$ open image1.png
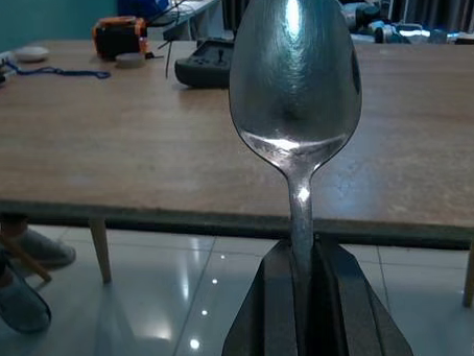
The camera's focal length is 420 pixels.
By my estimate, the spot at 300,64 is 123 millimetres from the camera.
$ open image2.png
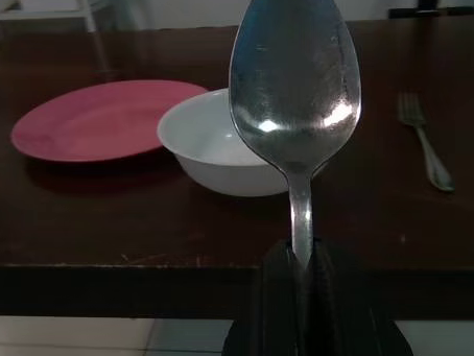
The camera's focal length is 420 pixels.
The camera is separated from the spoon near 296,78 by 131 millimetres.
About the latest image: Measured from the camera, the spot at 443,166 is 354 millimetres away.
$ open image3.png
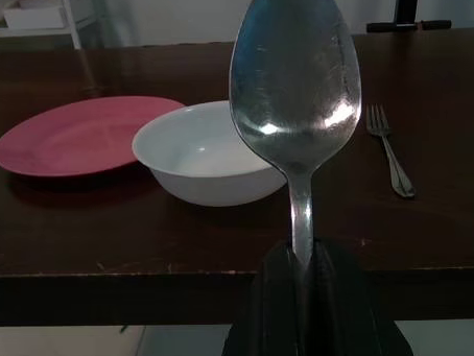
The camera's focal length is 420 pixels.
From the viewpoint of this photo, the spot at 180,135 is 401 millimetres away.
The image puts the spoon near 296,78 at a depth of 130 millimetres.
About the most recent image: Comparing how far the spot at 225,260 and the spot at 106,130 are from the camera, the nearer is the spot at 225,260.
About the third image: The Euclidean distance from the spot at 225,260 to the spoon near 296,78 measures 186 millimetres.
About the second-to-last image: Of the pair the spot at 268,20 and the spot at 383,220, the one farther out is the spot at 383,220.
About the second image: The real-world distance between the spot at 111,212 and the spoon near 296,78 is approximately 242 millimetres.
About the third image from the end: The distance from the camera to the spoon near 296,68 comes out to 123 millimetres.
